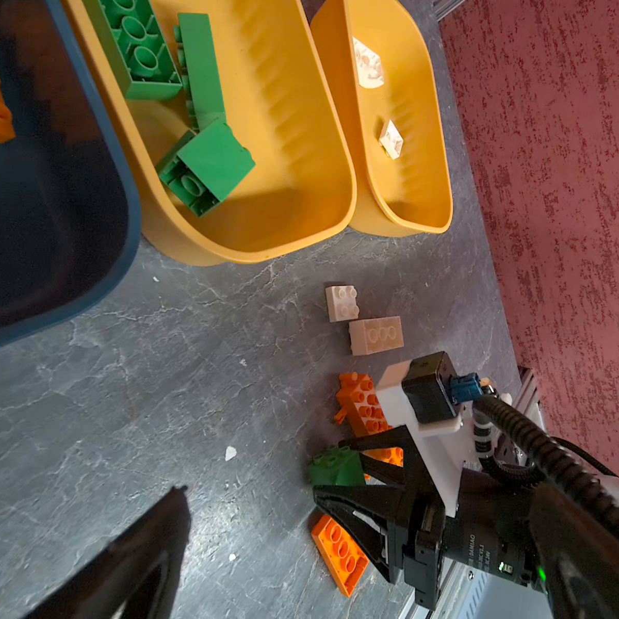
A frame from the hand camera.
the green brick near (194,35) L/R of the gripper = Left
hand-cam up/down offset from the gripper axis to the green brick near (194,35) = Up: 13 centimeters
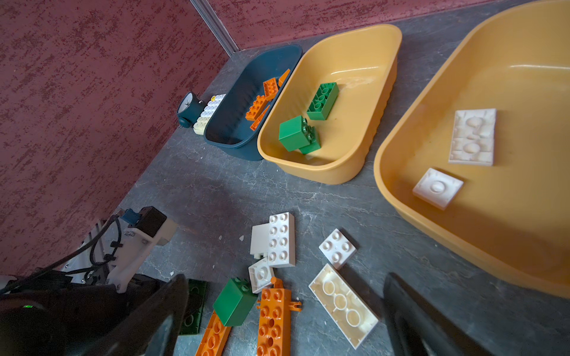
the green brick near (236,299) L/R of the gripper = Left
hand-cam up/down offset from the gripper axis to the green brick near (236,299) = Down: 15 centimeters
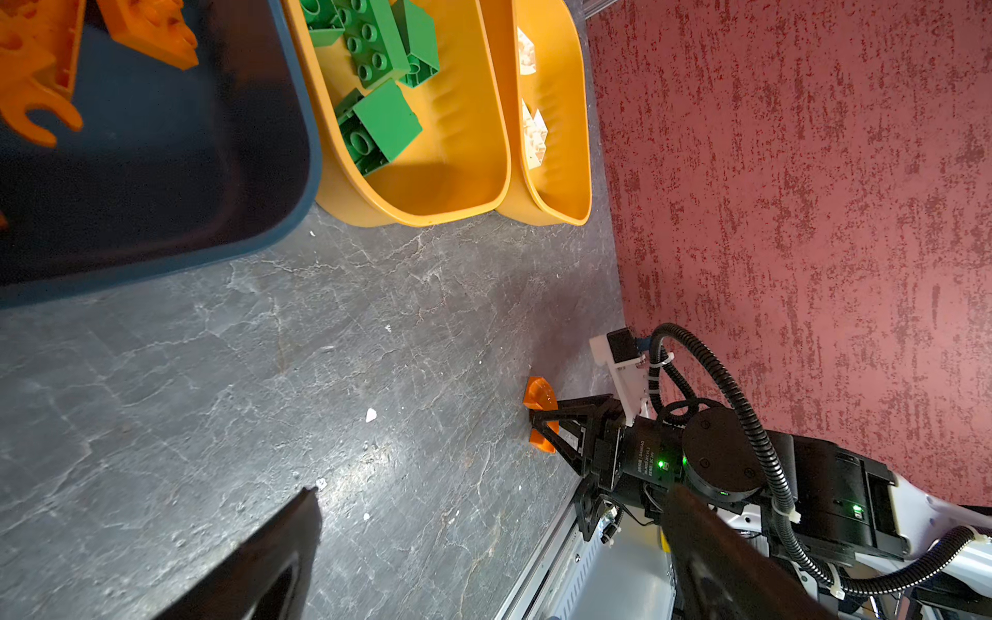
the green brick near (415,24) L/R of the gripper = Left
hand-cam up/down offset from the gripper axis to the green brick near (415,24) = Up: 15 centimeters
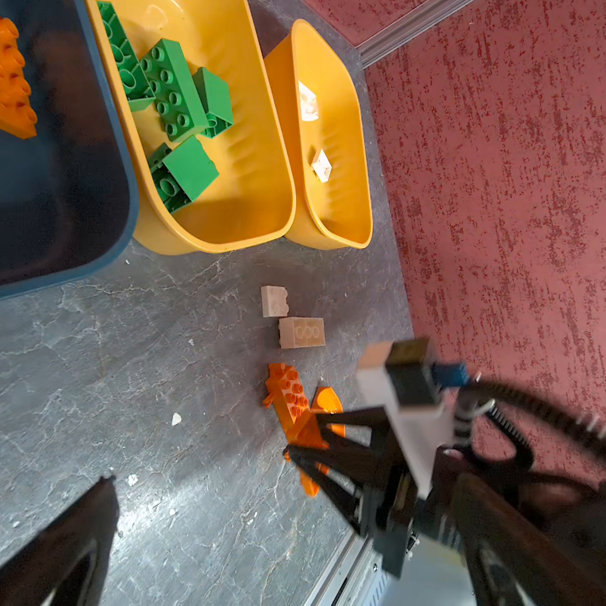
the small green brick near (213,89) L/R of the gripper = Left
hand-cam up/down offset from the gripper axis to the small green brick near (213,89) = Up: 11 centimeters
